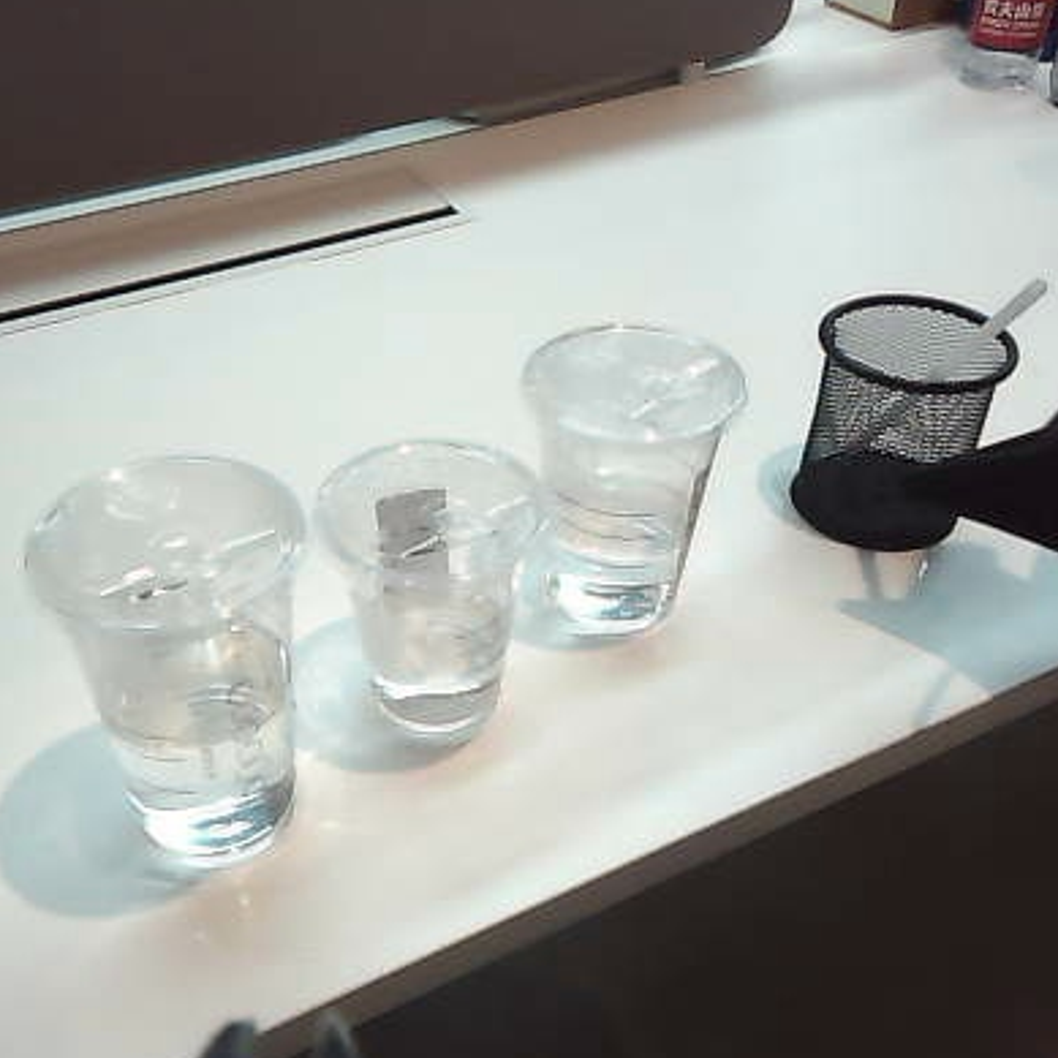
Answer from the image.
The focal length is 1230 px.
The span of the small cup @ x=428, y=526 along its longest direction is 12 cm.
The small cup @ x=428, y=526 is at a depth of 49 cm.
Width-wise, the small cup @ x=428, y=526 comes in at 7 cm.
